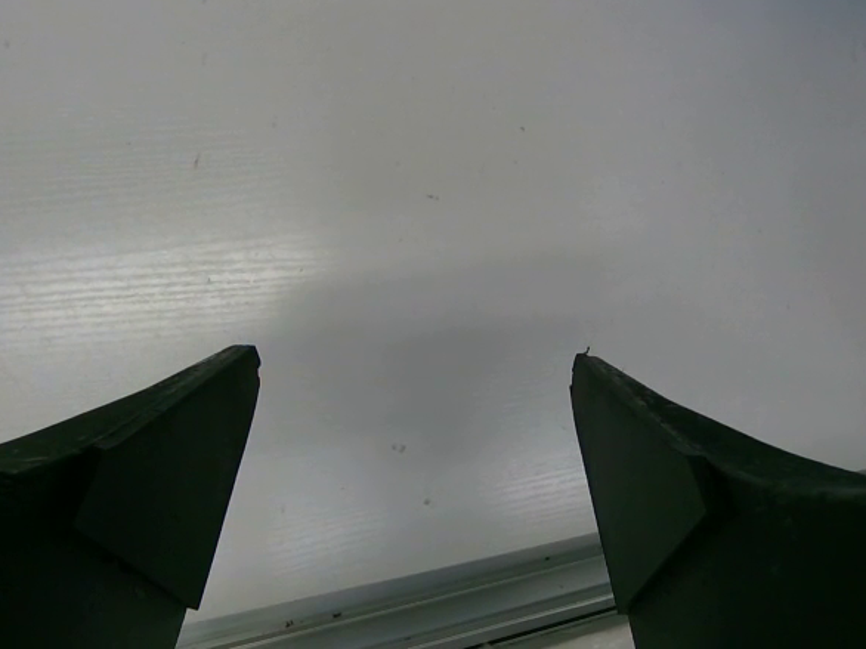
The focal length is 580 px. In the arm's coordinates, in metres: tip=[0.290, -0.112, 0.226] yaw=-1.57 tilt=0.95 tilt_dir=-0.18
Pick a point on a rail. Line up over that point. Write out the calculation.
Rail: at (407, 612)
Going straight down, the gripper lands at: (340, 340)
Gap right in the image ≈ 0.045 m
Gap up in the image ≈ -0.175 m
Image right, in the arm's axes = (cos(yaw), sin(yaw)) = (cos(-1.57), sin(-1.57)) = (0.001, -1.000)
Image up, in the arm's axes = (-sin(yaw), cos(yaw)) = (1.000, 0.001)
Move = gap right × image right + gap up × image up = 0.045 × (0.001, -1.000) + (-0.175) × (1.000, 0.001) = (-0.175, -0.045) m
Goal = tip + move = (0.290, -0.112) + (-0.175, -0.045) = (0.115, -0.157) m
Distance to move = √((-0.175)² + (-0.045)²) = 0.181 m
Lined up to begin with (within 0.02 m)? 0.181 ≥ 0.02, so no
